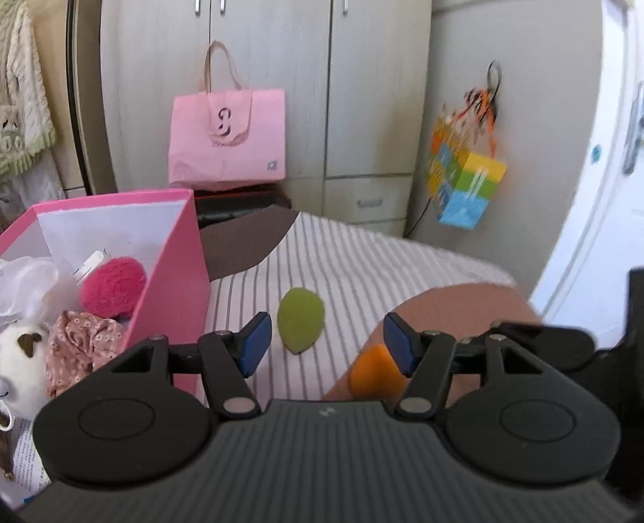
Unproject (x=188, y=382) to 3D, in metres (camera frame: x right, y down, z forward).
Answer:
(-0.095, 0.094, 0.180)

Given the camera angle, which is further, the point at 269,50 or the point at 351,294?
the point at 269,50

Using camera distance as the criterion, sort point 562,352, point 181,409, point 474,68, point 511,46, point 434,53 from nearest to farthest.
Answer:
point 181,409 < point 562,352 < point 511,46 < point 474,68 < point 434,53

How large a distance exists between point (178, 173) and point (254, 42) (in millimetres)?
425

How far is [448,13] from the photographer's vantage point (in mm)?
700

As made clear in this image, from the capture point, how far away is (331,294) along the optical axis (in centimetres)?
29.8

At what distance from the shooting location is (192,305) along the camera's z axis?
21.8 cm

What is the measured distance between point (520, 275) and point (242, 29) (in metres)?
0.959

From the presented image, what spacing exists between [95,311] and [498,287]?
41.0 centimetres

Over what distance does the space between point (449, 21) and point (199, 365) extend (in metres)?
1.091

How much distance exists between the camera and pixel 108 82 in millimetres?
605

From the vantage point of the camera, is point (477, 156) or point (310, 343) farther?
point (477, 156)

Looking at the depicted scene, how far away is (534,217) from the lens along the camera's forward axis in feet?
1.737

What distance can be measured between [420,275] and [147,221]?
290 millimetres

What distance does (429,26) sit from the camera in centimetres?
75.4

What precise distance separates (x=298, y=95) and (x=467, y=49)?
534mm

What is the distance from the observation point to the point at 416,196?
1126 mm

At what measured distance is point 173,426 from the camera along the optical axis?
4.8 centimetres

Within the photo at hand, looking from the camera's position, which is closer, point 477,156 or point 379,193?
point 477,156

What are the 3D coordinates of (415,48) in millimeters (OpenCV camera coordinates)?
(299, -653, 795)

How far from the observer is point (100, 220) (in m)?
0.225

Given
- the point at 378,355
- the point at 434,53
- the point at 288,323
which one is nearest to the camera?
the point at 378,355

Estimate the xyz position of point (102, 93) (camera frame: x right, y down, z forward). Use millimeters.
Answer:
(-655, -458, 616)
